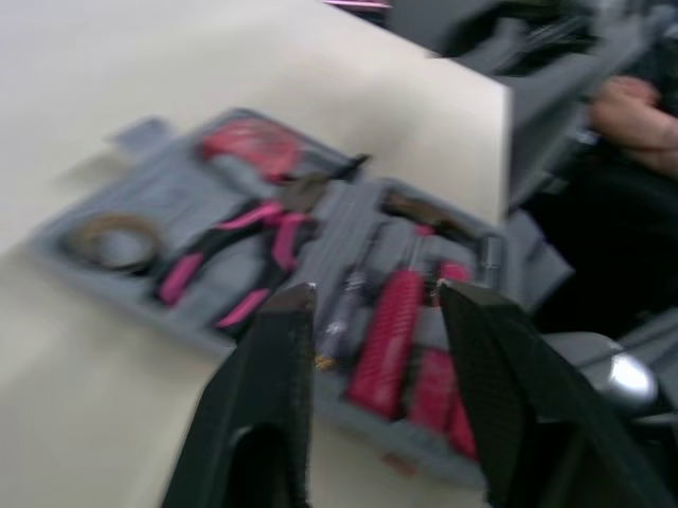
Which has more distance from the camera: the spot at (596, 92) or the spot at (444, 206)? The spot at (596, 92)
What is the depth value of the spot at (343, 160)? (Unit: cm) About 33.8 cm
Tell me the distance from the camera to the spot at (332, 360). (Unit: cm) About 20.3 cm
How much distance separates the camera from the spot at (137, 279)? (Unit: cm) About 19.2 cm
